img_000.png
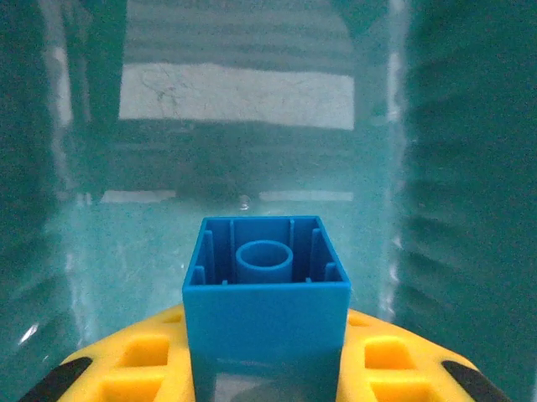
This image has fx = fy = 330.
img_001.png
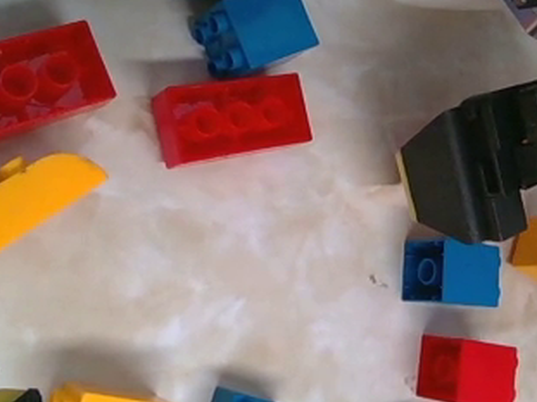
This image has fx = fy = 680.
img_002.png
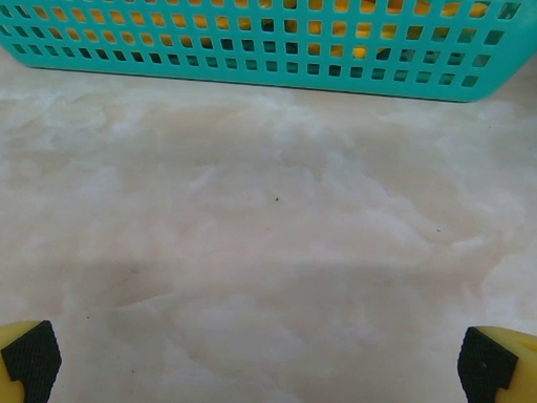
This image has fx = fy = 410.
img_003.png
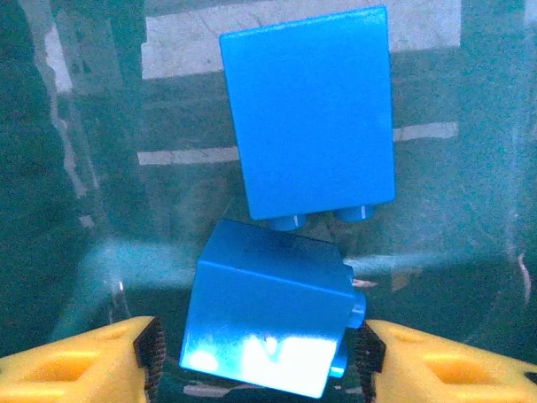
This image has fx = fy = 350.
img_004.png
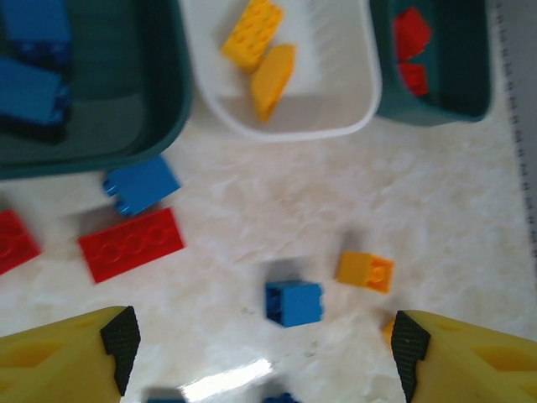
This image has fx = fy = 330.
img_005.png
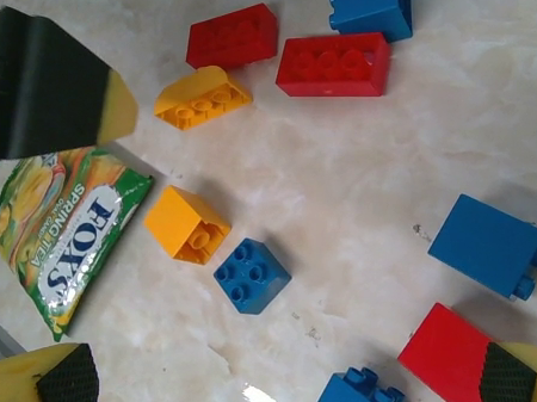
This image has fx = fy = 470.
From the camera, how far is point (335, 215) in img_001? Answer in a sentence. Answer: The range from the camera to point (335, 215) in img_001 is 336 millimeters.
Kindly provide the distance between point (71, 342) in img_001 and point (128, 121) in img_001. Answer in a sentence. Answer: Point (128, 121) in img_001 lies at a distance from point (71, 342) in img_001 of about 92 millimeters.
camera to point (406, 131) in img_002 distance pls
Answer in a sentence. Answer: Along the camera's viewing axis, point (406, 131) in img_002 is 209 millimeters out.
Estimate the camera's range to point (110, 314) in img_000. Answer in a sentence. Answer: The distance between the lens and point (110, 314) in img_000 is 132 millimeters.
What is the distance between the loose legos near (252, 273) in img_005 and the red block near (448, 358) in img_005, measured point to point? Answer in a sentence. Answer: The red block near (448, 358) in img_005 lies at a distance from the loose legos near (252, 273) in img_005 of about 115 millimeters.
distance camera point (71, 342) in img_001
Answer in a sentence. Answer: The distance from the camera to point (71, 342) in img_001 is 273 millimeters.
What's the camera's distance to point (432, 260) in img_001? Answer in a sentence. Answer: From where the picture was taken, point (432, 260) in img_001 is about 338 millimeters away.
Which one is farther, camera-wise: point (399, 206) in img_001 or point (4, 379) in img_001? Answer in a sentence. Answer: Ranking point (399, 206) in img_001 and point (4, 379) in img_001 by depth, the farther comes out as point (399, 206) in img_001.
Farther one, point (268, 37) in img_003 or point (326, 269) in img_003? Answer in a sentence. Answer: Of point (268, 37) in img_003 and point (326, 269) in img_003, the more remote from the camera is point (326, 269) in img_003.
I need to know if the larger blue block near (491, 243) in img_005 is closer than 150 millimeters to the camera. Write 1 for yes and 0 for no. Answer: 0
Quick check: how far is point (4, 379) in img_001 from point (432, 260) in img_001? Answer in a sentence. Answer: The distance of point (4, 379) in img_001 from point (432, 260) in img_001 is about 199 millimeters.
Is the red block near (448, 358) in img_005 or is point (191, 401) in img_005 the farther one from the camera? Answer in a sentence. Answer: As for the red block near (448, 358) in img_005 and point (191, 401) in img_005, the farther away is point (191, 401) in img_005.
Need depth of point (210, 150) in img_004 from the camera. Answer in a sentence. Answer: The range from the camera to point (210, 150) in img_004 is 276 millimeters.
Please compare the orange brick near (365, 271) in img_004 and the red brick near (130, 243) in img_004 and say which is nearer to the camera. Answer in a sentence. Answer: Between the orange brick near (365, 271) in img_004 and the red brick near (130, 243) in img_004, the one more in the foreground is the red brick.
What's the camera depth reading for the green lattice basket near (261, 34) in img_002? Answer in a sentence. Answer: The depth of the green lattice basket near (261, 34) in img_002 is 194 millimeters.
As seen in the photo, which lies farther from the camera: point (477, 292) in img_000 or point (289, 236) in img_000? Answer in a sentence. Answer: Of the pair point (477, 292) in img_000 and point (289, 236) in img_000, the one farther out is point (477, 292) in img_000.
